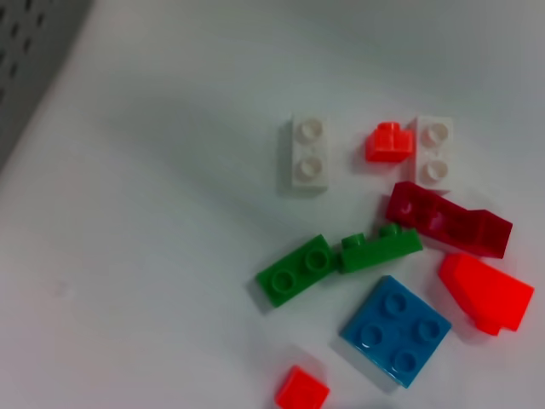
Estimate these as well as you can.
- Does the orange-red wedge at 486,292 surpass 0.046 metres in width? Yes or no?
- No.
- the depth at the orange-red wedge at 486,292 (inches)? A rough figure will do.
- 8 inches.
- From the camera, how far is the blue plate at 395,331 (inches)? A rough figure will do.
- 8 inches.
